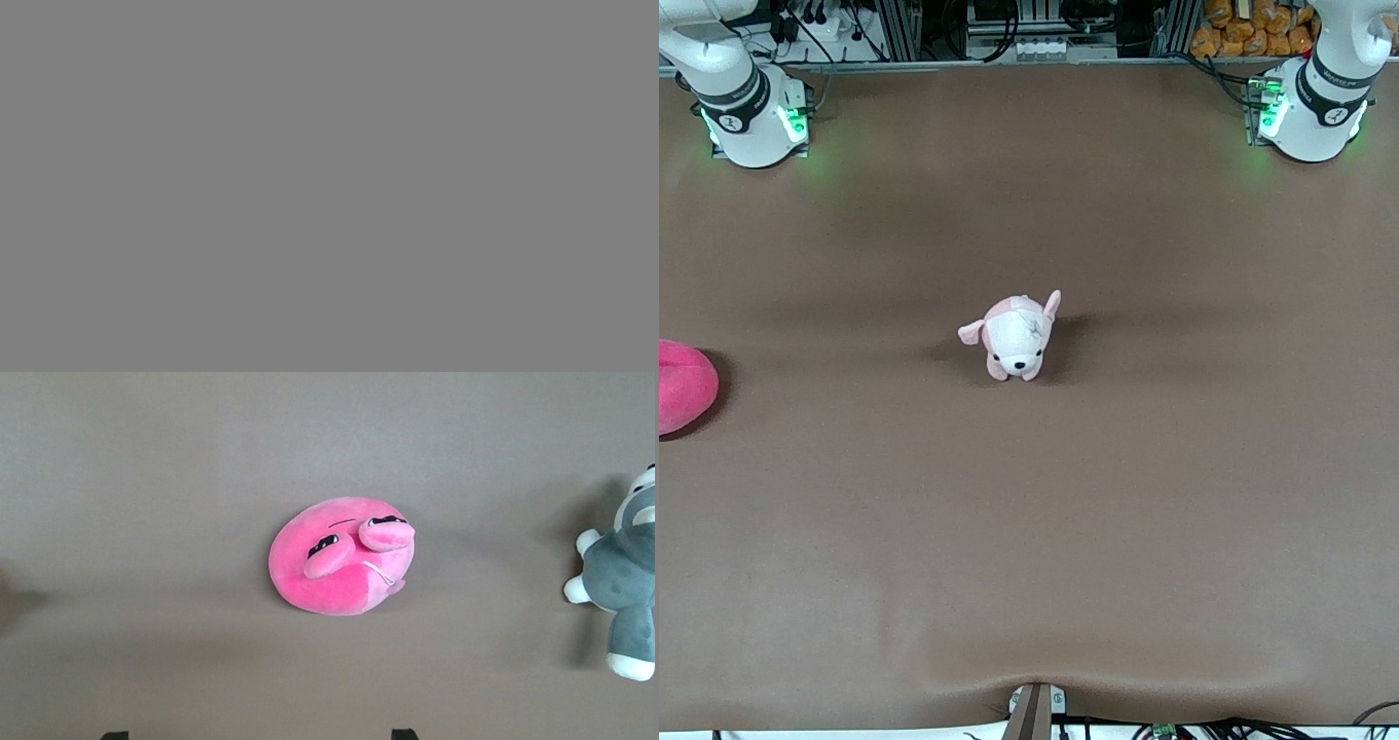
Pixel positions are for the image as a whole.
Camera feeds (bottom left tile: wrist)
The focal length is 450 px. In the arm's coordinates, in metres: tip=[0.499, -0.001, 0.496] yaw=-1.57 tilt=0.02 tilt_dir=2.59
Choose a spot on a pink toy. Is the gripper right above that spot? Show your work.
Pink toy: pixel (343, 558)
Going straight down, the gripper lands at: (283, 577)
Gap right in the image ≈ 0.067 m
Gap up in the image ≈ 0.034 m
Image right, in the arm's axes = (cos(yaw), sin(yaw)) = (cos(-1.57), sin(-1.57)) = (0.001, -1.000)
Image up, in the arm's axes = (-sin(yaw), cos(yaw)) = (1.000, 0.001)
Move = gap right · image right + gap up · image up = 0.067 · (0.001, -1.000) + 0.034 · (1.000, 0.001) = (0.034, -0.067) m
Goal = tip + move = (0.499, -0.001) + (0.034, -0.067) = (0.533, -0.068) m
Distance to move = √(0.034² + (-0.067)²) = 0.075 m
Lined up (within 0.02 m)? 0.075 ≥ 0.02, so no
